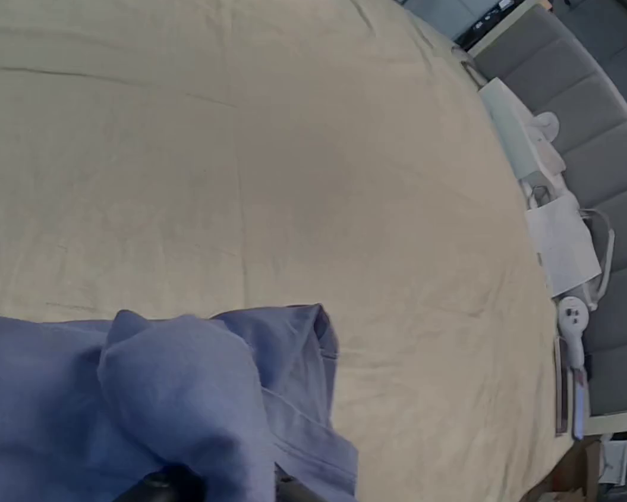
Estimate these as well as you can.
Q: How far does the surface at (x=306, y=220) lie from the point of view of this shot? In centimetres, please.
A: About 24.0 centimetres
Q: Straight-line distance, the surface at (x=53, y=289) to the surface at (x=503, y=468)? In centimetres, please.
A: About 43.7 centimetres
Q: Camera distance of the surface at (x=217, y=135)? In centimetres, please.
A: About 22.7 centimetres
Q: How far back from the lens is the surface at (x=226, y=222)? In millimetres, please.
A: About 201 millimetres
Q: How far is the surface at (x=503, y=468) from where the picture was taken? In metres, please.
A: About 0.289 metres
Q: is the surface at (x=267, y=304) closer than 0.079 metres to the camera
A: Nope
